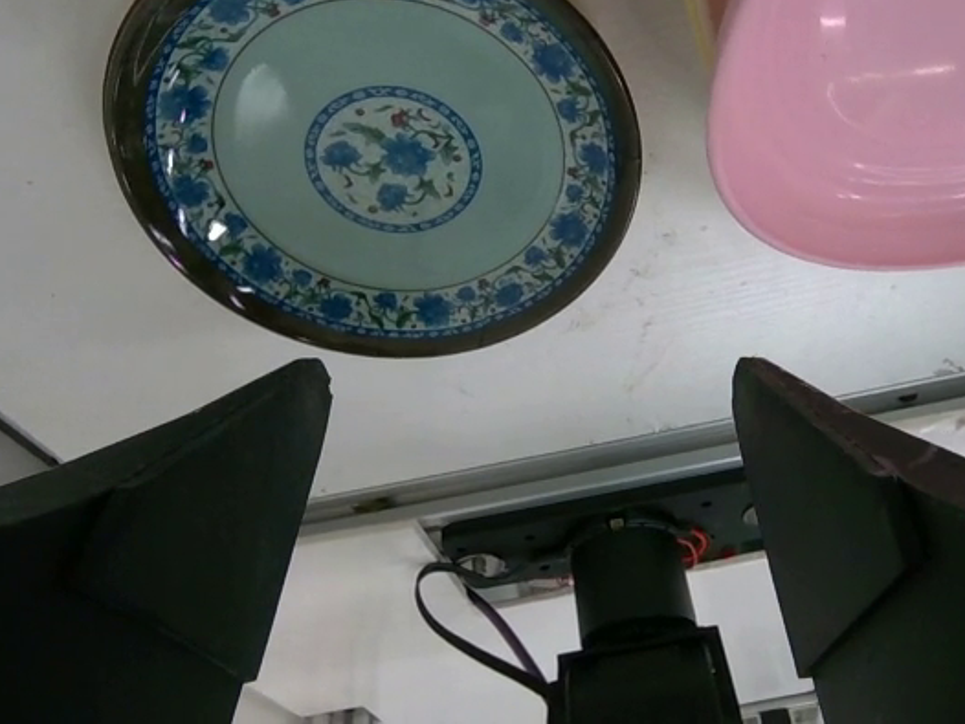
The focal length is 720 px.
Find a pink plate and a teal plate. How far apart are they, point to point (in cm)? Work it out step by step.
Pink plate: pixel (925, 90), depth: about 21.1 cm
Teal plate: pixel (375, 132), depth: about 21.4 cm
Gap across the image: about 16.4 cm
Depth gap = 21.4 - 21.1 = 0.3 cm
Total distance = sqrt(gap across the image^2 + depth gap^2) = sqrt(16.4^2 + 0.3^2) = 16.4 cm
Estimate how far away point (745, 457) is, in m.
0.139
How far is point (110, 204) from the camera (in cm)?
23.3
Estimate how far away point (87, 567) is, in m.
0.073
